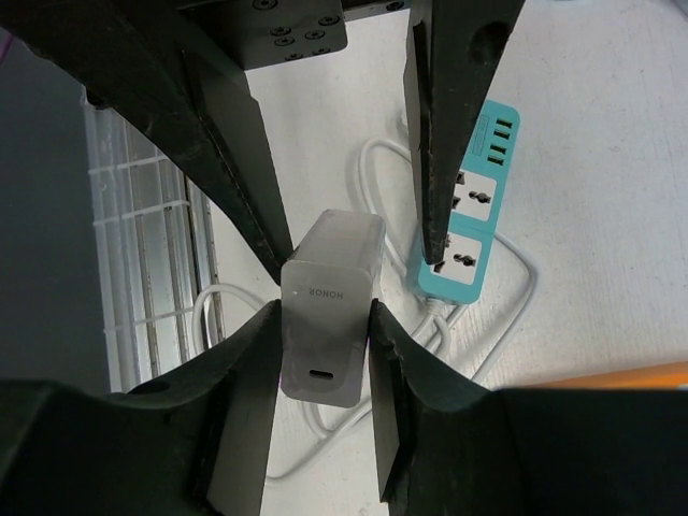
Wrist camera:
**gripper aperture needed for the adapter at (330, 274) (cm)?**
roughly 2.8 cm

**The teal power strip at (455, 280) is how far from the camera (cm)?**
roughly 30.8 cm

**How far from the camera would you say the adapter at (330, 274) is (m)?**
roughly 0.131 m

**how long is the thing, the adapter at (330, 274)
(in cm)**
roughly 7.5 cm

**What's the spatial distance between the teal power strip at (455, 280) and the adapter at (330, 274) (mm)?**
roughly 196 mm

